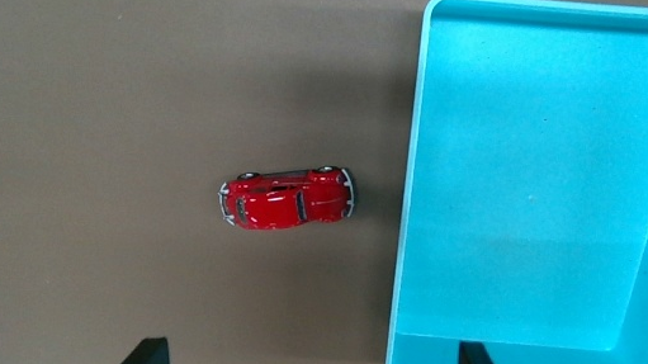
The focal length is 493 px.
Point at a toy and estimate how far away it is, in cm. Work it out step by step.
Pixel: (287, 199)
Edges: (219, 205), (354, 194)
Size in pixels = sqrt((354 - 219)^2 + (205 - 194)^2) = 135 px
True size ≈ 11.8 cm
Distance from the camera = focal length * true size / size in pixels = 493 * 11.8 / 135 = 43.1 cm
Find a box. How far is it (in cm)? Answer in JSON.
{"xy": [537, 188], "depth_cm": 42.4}
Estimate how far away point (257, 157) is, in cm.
42.7
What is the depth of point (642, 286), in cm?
43.6
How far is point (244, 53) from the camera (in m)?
0.400
